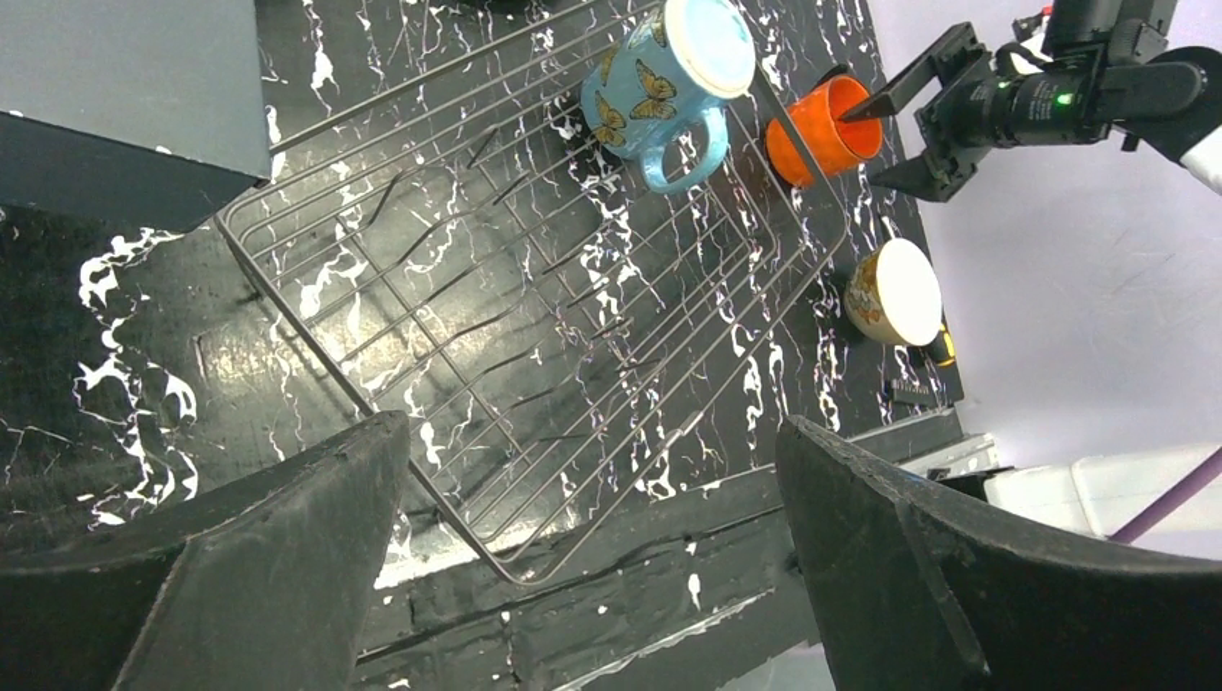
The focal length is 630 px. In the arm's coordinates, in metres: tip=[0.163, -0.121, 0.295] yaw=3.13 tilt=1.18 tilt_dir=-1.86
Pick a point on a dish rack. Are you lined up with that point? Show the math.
Dish rack: pixel (515, 298)
Spot straight below the gripper: (341, 465)
Gap right in the picture ≈ 0.113 m
Gap up in the picture ≈ 0.126 m
Picture right, in the arm's axes = (cos(yaw), sin(yaw)) = (cos(3.13), sin(3.13)) = (-1.000, 0.012)
Picture up, in the arm's axes = (-sin(yaw), cos(yaw)) = (-0.012, -1.000)
Move = gap right × picture right + gap up × picture up = 0.113 × (-1.000, 0.012) + 0.126 × (-0.012, -1.000) = (-0.115, -0.125) m
Target = tip + move = (0.163, -0.121) + (-0.115, -0.125) = (0.048, -0.246) m
Distance to move = √((-0.115)² + (-0.125)²) = 0.170 m
Lined up (within 0.02 m)? 0.170 ≥ 0.02, so no
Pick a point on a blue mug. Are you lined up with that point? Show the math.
Blue mug: pixel (663, 79)
Spot straight below the gripper: (341, 465)
Gap right in the picture ≈ 0.163 m
Gap up in the picture ≈ 0.261 m
Picture right, in the arm's axes = (cos(yaw), sin(yaw)) = (cos(3.13), sin(3.13)) = (-1.000, 0.012)
Picture up, in the arm's axes = (-sin(yaw), cos(yaw)) = (-0.012, -1.000)
Move = gap right × picture right + gap up × picture up = 0.163 × (-1.000, 0.012) + 0.261 × (-0.012, -1.000) = (-0.166, -0.259) m
Target = tip + move = (0.163, -0.121) + (-0.166, -0.259) = (-0.003, -0.380) m
Distance to move = √((-0.166)² + (-0.259)²) = 0.308 m
Lined up (within 0.02 m)? 0.308 ≥ 0.02, so no
